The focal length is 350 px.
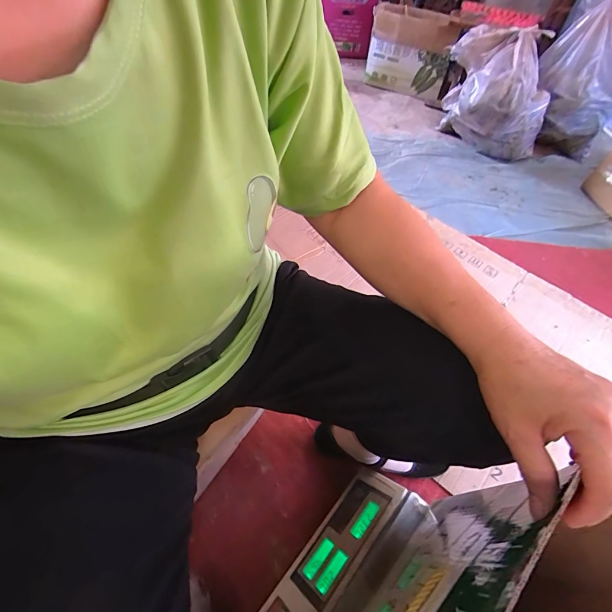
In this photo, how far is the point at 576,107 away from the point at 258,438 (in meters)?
1.62

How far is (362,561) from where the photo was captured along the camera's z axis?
491 mm

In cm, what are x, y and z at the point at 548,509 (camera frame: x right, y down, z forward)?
(15.1, 12.7, 21.7)

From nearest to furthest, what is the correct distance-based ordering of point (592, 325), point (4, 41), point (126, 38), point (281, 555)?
point (4, 41) < point (126, 38) < point (281, 555) < point (592, 325)

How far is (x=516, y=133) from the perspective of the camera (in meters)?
1.23

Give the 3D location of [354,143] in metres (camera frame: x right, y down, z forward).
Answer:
(0.042, -0.139, 0.296)

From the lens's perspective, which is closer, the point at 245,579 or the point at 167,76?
the point at 167,76

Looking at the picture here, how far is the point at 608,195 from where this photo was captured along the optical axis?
3.852 ft

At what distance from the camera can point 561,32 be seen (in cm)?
135.3

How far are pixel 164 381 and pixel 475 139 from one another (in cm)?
147.3

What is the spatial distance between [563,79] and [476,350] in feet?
5.04

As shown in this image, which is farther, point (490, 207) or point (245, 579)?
point (490, 207)

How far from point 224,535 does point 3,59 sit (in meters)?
0.66

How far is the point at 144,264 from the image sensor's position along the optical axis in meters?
0.22

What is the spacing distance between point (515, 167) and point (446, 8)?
1005mm

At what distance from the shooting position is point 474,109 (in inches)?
47.82

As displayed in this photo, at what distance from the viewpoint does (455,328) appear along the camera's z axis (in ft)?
0.89

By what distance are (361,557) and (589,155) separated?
1655mm

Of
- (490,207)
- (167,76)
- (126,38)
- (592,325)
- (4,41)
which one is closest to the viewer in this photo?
(4,41)

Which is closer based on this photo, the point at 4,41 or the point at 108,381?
the point at 4,41

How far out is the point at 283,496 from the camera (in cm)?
61.1

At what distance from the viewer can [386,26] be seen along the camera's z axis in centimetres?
152.9

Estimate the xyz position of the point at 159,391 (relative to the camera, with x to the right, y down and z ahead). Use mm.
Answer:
(-129, 75, 306)
